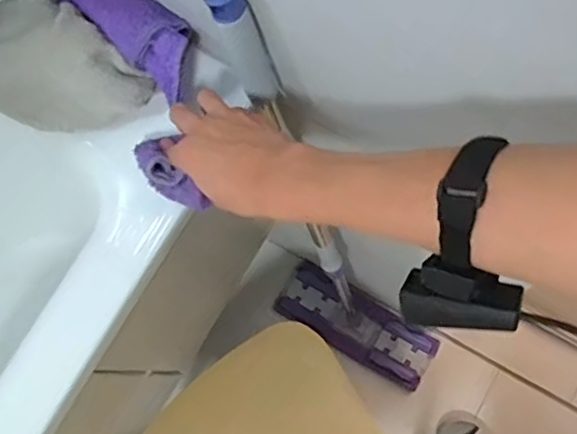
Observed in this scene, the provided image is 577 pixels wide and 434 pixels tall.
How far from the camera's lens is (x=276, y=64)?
1.772ft

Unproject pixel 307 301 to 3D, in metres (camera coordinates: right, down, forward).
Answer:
(0.040, 0.175, 1.267)

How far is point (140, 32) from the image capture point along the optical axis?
0.53m

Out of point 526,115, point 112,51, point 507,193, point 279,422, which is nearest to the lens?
point 507,193

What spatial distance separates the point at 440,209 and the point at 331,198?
8.4 centimetres

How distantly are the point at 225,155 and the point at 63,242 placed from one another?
379mm

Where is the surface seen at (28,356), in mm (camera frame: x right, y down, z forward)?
(-312, 167, 735)

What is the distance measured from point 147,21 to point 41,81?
0.357 feet

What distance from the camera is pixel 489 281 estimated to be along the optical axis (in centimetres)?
35.0

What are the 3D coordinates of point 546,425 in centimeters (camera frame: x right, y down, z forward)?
(50.4, 40.6, 117.2)

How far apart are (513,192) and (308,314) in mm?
982

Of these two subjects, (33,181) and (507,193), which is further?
(33,181)

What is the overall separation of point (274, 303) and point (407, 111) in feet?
2.71

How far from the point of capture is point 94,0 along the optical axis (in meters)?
0.54

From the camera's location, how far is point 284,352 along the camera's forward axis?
2.890 ft

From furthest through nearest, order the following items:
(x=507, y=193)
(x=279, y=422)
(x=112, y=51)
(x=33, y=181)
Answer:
1. (x=279, y=422)
2. (x=33, y=181)
3. (x=112, y=51)
4. (x=507, y=193)

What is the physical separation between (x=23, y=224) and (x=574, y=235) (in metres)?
0.64

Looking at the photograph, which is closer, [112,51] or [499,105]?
[499,105]

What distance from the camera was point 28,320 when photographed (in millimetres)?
741

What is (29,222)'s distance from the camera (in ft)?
2.42

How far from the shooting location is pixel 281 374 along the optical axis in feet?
2.87

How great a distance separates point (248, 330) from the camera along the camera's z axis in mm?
1232
